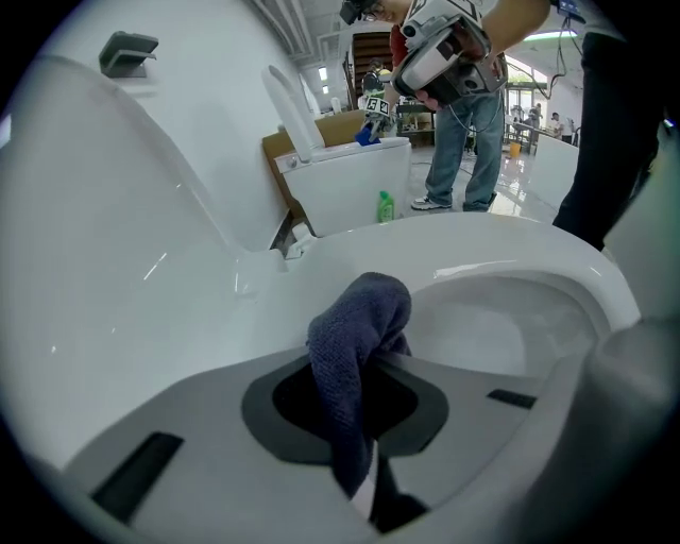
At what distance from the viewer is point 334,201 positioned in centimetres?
79.6

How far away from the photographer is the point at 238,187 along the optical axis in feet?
2.08

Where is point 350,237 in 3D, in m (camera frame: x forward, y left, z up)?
(0.172, -0.010, 0.034)

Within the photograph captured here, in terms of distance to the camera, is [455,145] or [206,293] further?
[455,145]

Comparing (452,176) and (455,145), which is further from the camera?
(452,176)

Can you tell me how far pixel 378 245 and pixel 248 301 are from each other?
0.14 m

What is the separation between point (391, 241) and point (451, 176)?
0.98 meters

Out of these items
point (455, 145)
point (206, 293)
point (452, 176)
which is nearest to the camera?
point (206, 293)

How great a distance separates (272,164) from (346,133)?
0.54 metres

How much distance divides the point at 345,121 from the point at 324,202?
584 mm

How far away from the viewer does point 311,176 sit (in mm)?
701

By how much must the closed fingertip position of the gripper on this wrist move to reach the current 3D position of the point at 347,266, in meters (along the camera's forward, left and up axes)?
(0.040, 0.001, 0.056)

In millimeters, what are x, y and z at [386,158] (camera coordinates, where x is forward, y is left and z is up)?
(632, -208, 502)

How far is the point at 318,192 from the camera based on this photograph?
2.508 feet

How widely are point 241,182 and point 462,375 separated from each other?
0.94 meters

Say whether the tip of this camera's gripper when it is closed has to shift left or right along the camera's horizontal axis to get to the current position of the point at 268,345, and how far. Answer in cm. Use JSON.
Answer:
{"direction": "left", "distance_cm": 6.2}

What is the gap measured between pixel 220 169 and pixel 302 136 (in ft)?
1.24

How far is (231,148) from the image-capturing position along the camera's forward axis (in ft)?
1.88

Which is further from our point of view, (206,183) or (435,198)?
(435,198)

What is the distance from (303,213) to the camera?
1209mm

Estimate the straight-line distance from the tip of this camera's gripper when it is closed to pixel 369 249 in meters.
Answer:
0.09

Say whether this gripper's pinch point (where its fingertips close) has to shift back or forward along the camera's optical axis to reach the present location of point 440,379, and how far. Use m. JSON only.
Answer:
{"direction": "back", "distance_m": 0.056}

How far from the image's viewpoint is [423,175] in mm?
1396

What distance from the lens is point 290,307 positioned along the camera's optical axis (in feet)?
0.41

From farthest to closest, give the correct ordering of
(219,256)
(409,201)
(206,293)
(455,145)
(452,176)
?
1. (409,201)
2. (452,176)
3. (455,145)
4. (219,256)
5. (206,293)

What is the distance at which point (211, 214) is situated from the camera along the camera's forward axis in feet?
0.45

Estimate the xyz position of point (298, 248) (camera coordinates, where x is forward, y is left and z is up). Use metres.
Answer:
(0.918, 0.249, 0.123)
